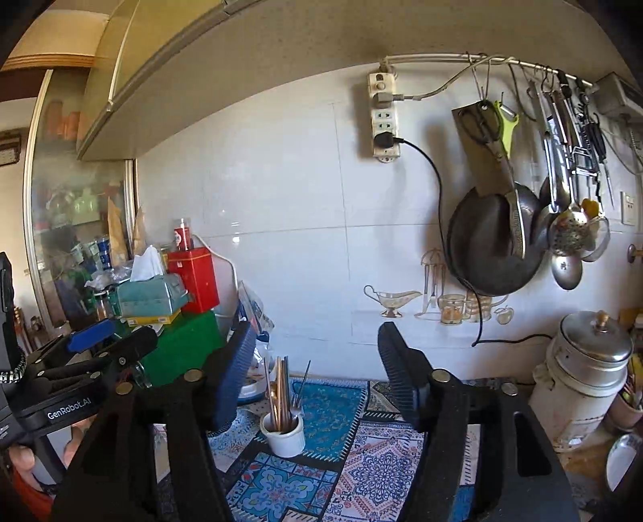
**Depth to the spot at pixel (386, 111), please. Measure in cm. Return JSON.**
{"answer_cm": 41.3}

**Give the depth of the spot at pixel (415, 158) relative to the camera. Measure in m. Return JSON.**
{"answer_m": 0.449}

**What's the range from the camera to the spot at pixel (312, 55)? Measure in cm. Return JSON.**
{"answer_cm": 37.4}

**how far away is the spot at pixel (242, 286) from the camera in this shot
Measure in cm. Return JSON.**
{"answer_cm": 65.4}

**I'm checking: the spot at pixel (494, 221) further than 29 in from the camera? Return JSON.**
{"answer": false}

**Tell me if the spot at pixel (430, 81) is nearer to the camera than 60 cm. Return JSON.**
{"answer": true}

